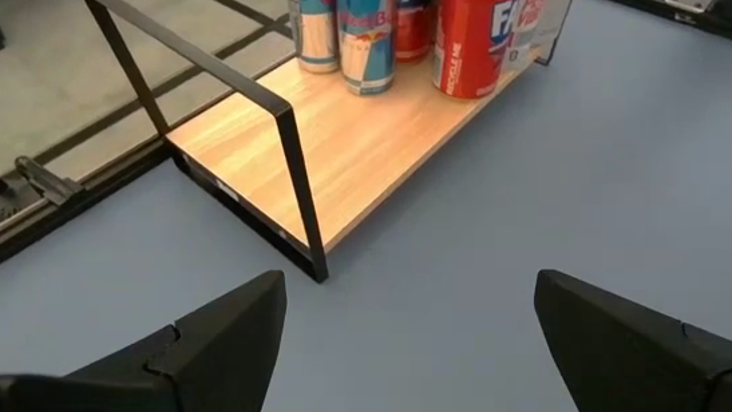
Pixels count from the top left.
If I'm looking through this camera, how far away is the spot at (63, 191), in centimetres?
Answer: About 38.3 centimetres
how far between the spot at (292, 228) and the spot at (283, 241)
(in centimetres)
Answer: About 5.0 centimetres
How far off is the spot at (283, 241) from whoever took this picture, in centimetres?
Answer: About 36.6 centimetres
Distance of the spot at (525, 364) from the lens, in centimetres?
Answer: About 30.3 centimetres
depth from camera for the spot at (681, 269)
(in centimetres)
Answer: About 35.1 centimetres
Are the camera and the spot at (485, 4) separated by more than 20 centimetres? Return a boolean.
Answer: True
